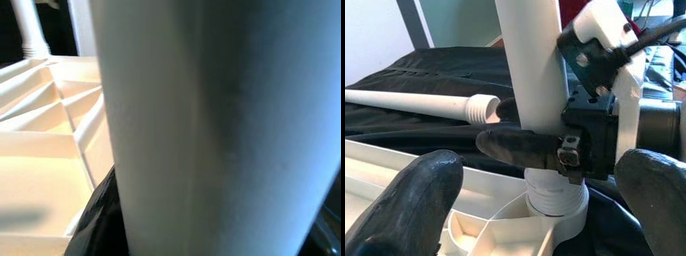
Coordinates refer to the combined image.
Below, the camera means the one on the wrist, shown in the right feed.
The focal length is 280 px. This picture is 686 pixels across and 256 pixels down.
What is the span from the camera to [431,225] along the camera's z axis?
74 mm

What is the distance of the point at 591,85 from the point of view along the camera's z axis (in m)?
0.165

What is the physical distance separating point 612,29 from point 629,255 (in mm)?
178

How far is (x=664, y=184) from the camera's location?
0.243ft

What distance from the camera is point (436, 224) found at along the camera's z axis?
77 millimetres

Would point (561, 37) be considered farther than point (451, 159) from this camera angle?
Yes

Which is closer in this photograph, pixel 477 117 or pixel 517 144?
pixel 517 144

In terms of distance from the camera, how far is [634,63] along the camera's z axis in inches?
5.93

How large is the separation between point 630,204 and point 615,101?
8.5 centimetres

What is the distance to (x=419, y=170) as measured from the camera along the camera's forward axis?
76 mm

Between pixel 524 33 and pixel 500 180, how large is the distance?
17.2 centimetres

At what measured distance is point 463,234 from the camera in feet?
0.860

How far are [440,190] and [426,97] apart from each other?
44.9 cm

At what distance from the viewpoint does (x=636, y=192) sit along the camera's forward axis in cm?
9.0

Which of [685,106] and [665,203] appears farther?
[685,106]

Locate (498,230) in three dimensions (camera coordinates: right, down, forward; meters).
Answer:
(-0.015, 0.093, 0.244)

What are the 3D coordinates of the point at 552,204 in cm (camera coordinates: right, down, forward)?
(3.1, 6.5, 22.6)
